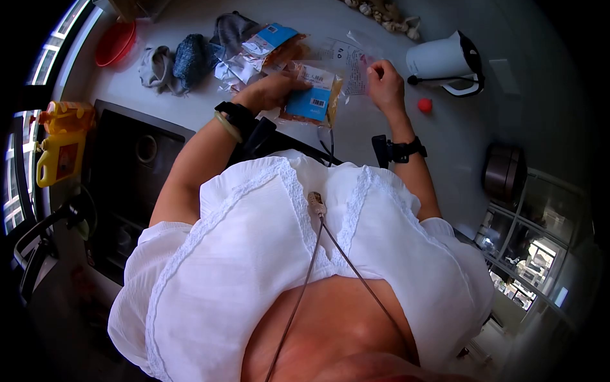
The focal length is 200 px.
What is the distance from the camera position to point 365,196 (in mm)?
193

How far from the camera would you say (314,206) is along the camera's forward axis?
20.2 centimetres

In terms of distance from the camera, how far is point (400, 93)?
304mm

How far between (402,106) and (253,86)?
0.889 feet

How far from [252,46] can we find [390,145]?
1.266 feet

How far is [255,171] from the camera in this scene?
193mm

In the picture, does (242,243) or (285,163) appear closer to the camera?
(242,243)

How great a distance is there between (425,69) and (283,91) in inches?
18.78

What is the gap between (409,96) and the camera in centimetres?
54.9

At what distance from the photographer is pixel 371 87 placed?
32.3 cm

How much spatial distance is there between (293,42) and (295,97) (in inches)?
6.37

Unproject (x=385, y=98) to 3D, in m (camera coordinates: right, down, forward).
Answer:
(0.145, -0.168, 0.310)

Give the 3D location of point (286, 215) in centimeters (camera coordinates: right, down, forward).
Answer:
(-1.6, 2.1, 17.1)

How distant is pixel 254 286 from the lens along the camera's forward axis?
12.6 centimetres

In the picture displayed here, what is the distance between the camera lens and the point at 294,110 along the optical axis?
367 millimetres

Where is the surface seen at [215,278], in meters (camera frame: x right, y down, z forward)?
(-0.067, 0.064, 0.126)

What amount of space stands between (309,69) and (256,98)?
146 millimetres

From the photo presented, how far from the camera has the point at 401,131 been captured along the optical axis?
12.47 inches

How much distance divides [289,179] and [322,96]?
0.26 metres
